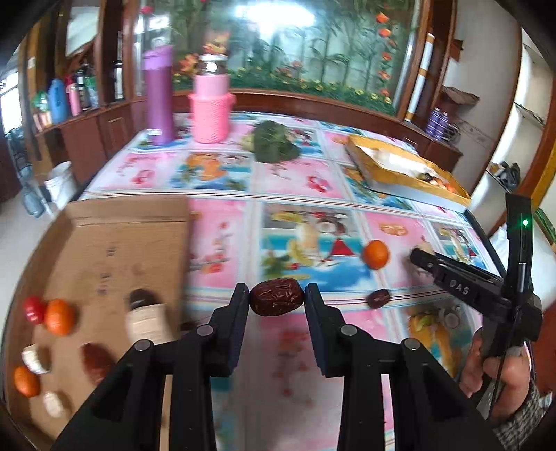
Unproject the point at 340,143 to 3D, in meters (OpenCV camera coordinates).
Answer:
(0.155, -0.221, 0.473)

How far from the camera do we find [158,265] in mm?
190

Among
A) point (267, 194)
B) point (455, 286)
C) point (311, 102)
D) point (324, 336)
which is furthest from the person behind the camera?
point (311, 102)

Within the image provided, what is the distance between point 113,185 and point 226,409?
356 millimetres

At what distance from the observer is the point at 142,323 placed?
0.399ft

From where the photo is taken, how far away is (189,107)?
1.030 m

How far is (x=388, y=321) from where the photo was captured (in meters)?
0.182

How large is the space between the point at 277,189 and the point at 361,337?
259 mm

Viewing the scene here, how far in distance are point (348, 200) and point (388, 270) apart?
12.8 cm

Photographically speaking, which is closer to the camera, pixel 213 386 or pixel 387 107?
pixel 213 386

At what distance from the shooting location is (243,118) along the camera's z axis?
1.604 ft

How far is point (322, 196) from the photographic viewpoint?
306 mm

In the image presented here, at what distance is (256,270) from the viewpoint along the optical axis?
0.208 m

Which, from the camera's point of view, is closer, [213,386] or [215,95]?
[213,386]

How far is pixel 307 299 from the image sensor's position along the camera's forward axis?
4.09 inches

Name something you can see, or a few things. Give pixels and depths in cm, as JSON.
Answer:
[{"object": "red date", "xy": [277, 303], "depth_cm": 11.0}, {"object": "tablecloth", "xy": [306, 180], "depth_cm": 33.2}]

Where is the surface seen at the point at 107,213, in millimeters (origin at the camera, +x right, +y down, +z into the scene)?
(-216, -26, 208)
